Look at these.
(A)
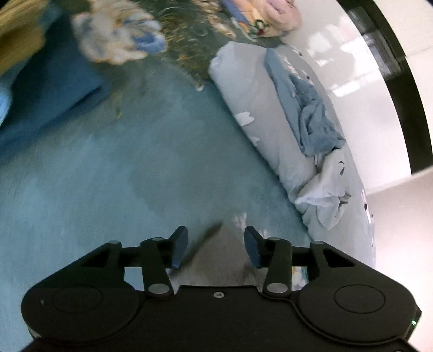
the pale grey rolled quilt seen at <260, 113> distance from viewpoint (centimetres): 32.0
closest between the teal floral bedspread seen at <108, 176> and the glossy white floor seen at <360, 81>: teal floral bedspread
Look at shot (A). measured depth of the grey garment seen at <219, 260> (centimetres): 23.9
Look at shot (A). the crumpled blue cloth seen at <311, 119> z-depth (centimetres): 44.6
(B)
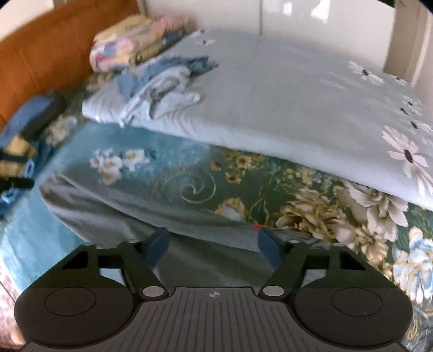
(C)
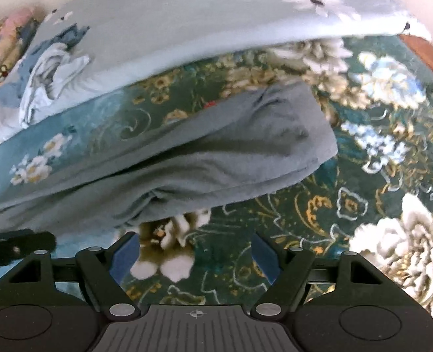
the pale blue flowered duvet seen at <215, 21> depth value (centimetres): 54.4
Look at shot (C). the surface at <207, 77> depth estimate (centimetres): 50.6
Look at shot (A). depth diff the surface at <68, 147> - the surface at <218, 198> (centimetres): -12.1
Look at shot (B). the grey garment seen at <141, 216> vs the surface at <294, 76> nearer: grey garment seen at <141, 216>
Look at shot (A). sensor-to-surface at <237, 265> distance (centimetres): 25.7
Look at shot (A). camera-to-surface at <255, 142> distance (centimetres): 34.7
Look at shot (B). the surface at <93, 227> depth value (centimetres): 39.5
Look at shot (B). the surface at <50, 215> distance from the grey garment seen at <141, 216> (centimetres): 33.5
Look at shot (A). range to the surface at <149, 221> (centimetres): 19.0
